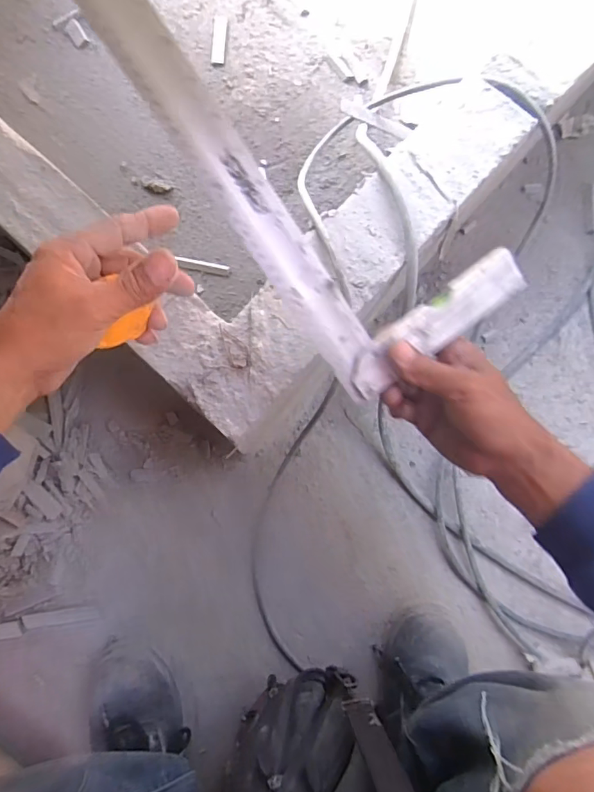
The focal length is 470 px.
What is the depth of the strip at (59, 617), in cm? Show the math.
Edge pixels: (22, 623), (97, 612)
True size ≈ 10.0 cm
Size in pixels = √((97 − 22)² + (623 − 612)²) = 76 px
Depth = focal length × true size / size in pixels = 470 × 10.0 / 76 = 61.8 cm
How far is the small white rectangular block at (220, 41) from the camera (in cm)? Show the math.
Edge pixels: (221, 15), (217, 67)
True size ≈ 8.2 cm
Size in pixels = √((221 − 217)² + (67 − 15)²) = 52 px
Depth = focal length × true size / size in pixels = 470 × 8.2 / 52 = 74.1 cm
